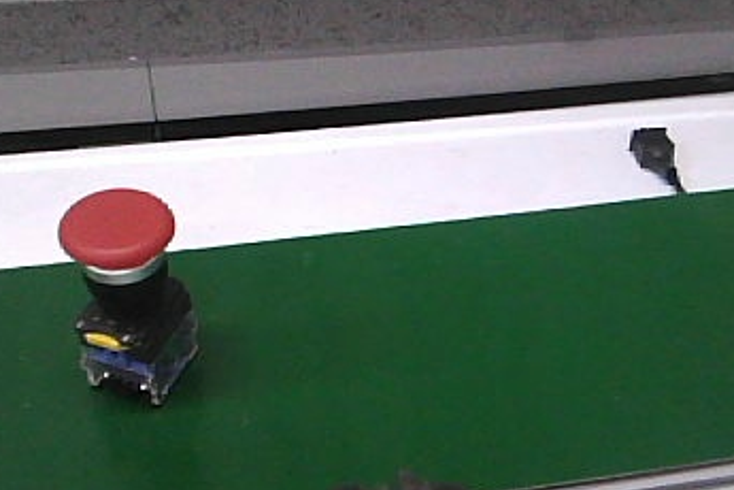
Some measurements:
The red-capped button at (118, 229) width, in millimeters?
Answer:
Something like 36 mm.
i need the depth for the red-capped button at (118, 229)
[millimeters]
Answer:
That's 347 mm.
